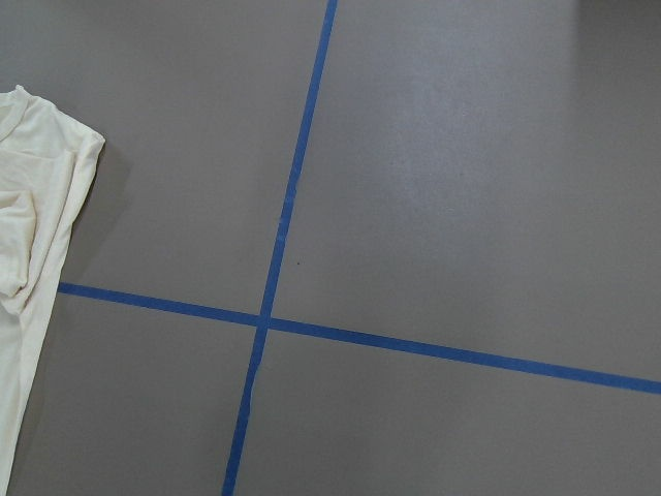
<question>What depth would a depth sensor at the camera report for the spot at pixel (621, 61)?</question>
<answer>467 mm</answer>
<question>Estimate the camera's range to the spot at pixel (264, 315).</question>
<answer>428 mm</answer>
<question>What distance is the spot at pixel (162, 274) from the camera at?</question>
<answer>445 mm</answer>
<question>Could you estimate how far the spot at pixel (234, 408) is from the camera?</question>
<answer>410 mm</answer>
